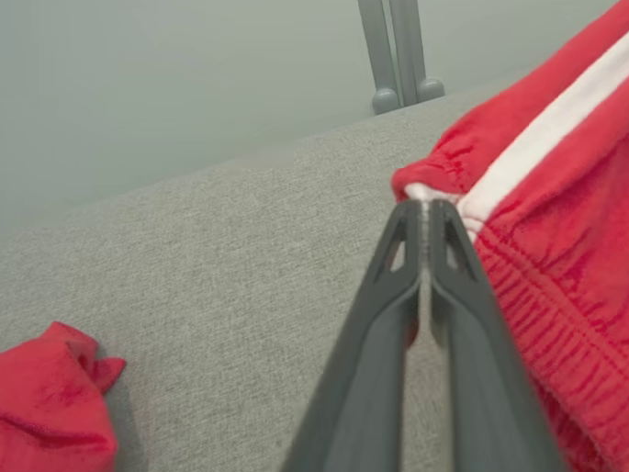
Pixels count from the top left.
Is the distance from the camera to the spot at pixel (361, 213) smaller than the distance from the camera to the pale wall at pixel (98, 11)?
Yes
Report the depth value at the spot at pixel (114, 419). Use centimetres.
I'd say 20.7 cm.
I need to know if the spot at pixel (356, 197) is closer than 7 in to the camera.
No
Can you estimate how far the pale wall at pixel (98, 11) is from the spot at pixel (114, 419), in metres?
My estimate is 0.480 m.
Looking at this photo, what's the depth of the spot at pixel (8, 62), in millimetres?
The camera is 549 mm from the spot at pixel (8, 62).
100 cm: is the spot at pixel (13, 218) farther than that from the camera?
No
